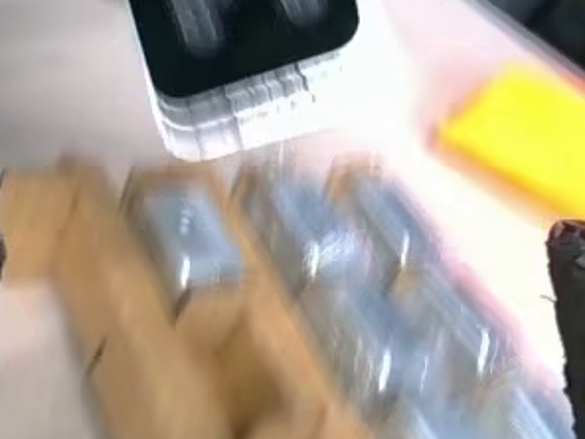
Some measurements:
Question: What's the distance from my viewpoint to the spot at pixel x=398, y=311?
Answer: Around 0.276 meters

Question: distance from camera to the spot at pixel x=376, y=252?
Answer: Around 0.301 meters

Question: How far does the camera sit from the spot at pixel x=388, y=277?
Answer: Around 0.292 meters

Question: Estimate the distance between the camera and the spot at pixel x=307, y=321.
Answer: Around 0.255 meters

